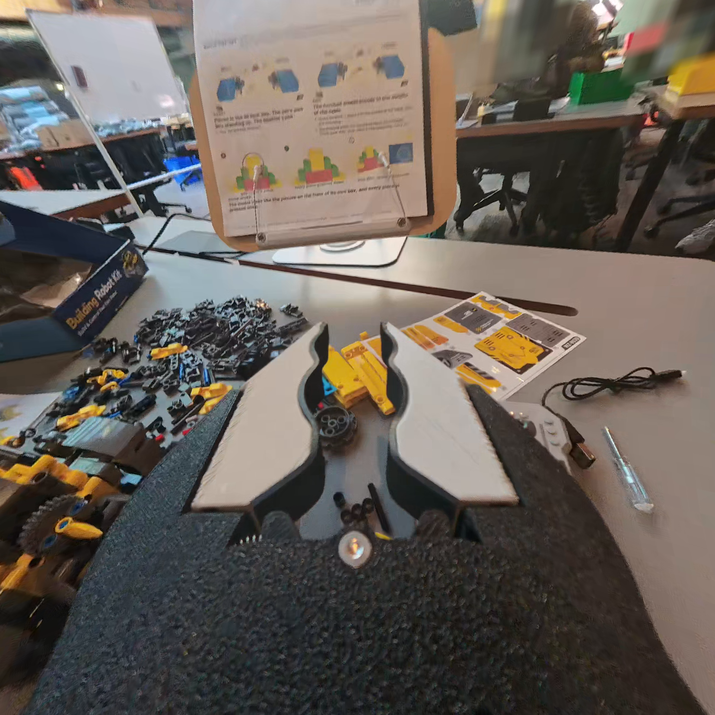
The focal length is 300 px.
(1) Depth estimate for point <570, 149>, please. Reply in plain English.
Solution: 130.1cm or so.
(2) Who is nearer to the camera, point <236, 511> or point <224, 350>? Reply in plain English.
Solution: It looks like point <236, 511> is nearer.
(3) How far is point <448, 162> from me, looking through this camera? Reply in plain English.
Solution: About 39.2cm.
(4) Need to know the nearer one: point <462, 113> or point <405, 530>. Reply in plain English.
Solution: Going with point <405, 530>.
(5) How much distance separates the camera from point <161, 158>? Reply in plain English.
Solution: Roughly 318.9cm.
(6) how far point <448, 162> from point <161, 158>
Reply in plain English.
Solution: That's roughly 402.0cm.
